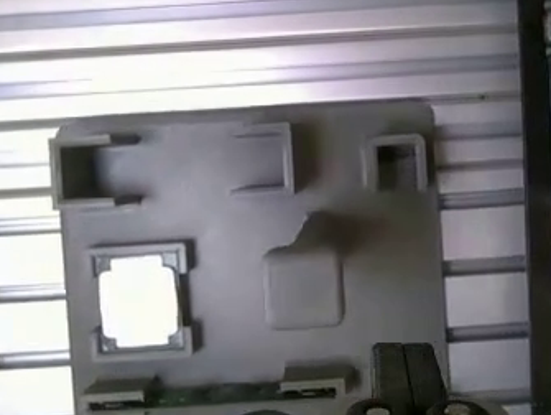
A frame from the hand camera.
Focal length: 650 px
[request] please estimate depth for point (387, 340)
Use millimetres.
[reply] The depth is 371 mm.
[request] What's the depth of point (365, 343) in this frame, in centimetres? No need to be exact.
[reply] Roughly 37 cm.
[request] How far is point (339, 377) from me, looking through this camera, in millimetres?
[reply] It's 354 mm away.
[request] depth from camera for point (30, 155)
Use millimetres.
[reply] Around 391 mm.
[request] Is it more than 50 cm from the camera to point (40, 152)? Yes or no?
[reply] No.
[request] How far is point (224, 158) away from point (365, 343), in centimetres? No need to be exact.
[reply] Looks like 13 cm.
